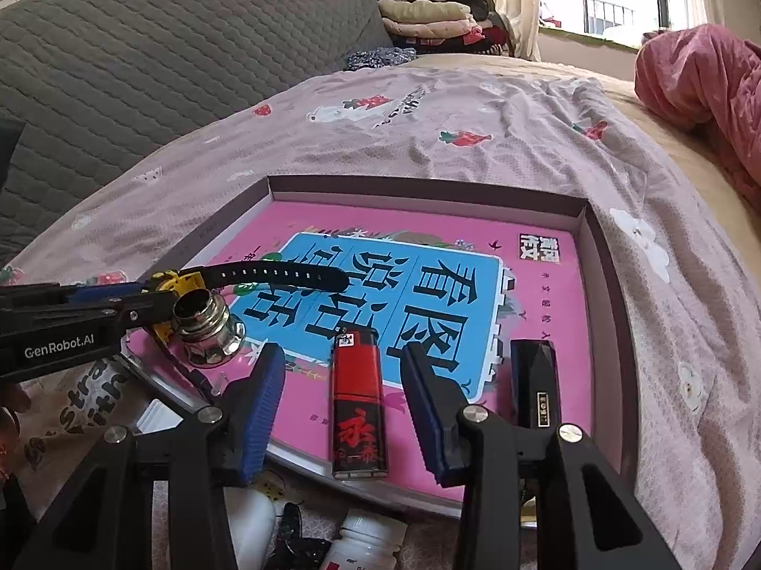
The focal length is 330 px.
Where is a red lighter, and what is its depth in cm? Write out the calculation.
Location: (358, 406)
Endpoints: (331, 403), (383, 400)
Size in pixels = √((383 − 331)² + (403 − 400)²) = 52 px
Real size ≈ 2.3 cm
Depth = focal length × real size / size in pixels = 330 × 2.3 / 52 = 14.6 cm
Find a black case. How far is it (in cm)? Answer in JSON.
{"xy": [533, 379], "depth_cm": 11.6}
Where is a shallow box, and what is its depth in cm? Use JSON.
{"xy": [600, 266], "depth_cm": 16.1}
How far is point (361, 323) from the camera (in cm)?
18.8
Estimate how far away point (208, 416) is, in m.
0.073
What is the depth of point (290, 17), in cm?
91.9
